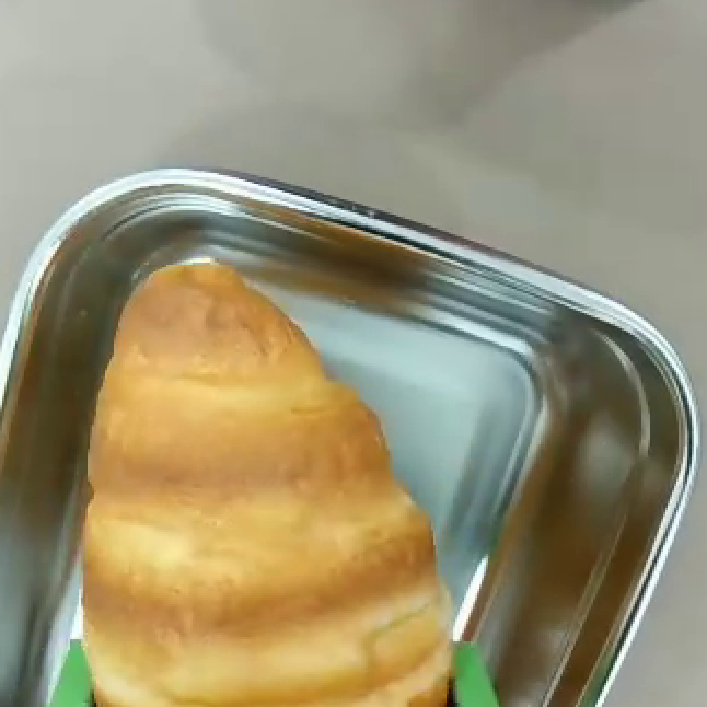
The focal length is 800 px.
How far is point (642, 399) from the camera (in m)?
0.145
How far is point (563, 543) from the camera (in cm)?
17.1
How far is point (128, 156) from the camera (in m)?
0.176
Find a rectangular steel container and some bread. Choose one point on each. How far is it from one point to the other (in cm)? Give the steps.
Rectangular steel container: at (539, 416), depth ≈ 18.5 cm
Bread: at (268, 618), depth ≈ 10.9 cm
Gap in the image plane ≈ 6.9 cm
Depth gap = 18.5 - 10.9 = 7.6 cm
Straight-line distance = √(gap in the image plane² + depth gap²) = √(6.9² + 7.6²) = 10.3 cm
